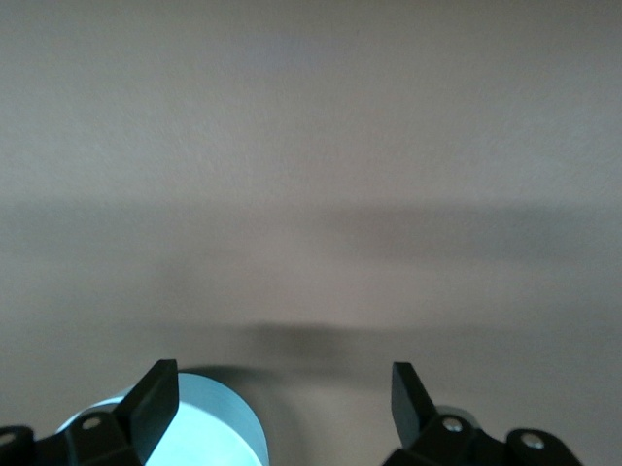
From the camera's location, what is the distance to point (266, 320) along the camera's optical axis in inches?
8.26

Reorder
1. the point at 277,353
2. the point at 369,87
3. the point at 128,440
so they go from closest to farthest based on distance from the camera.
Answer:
1. the point at 128,440
2. the point at 369,87
3. the point at 277,353

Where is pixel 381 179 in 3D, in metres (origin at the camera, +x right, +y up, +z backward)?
(0.035, 0.029, -0.196)

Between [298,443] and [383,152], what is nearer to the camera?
[383,152]

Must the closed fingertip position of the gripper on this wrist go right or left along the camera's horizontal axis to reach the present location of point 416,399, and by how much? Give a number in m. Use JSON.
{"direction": "right", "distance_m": 0.043}

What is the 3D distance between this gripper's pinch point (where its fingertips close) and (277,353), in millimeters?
50

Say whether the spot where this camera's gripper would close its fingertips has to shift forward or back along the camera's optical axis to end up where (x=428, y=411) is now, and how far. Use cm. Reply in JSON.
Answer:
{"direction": "back", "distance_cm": 4.9}

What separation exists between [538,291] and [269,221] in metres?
0.149

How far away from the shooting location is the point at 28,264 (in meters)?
0.213

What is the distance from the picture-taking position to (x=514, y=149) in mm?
191

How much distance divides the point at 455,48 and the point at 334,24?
6.1 cm

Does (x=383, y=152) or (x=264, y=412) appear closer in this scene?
(x=383, y=152)

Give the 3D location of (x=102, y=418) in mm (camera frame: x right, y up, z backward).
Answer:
(-61, -53, -108)

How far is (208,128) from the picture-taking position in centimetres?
19.8

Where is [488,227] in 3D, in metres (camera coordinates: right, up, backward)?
(0.092, 0.004, -0.197)

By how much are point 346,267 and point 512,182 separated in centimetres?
9.7

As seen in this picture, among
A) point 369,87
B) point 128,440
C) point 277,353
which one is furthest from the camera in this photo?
point 277,353

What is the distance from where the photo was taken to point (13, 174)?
20.6 cm

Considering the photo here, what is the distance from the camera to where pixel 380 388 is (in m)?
0.212

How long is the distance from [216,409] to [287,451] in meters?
0.067

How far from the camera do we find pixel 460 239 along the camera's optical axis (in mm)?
198

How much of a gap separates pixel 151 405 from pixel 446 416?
94 mm

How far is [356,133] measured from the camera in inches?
7.63

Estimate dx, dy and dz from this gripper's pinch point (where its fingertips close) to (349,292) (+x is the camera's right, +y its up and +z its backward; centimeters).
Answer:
(3.0, 2.8, -4.2)

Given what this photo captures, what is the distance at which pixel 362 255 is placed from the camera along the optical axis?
20.2 cm

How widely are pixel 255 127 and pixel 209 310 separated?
10.3 centimetres
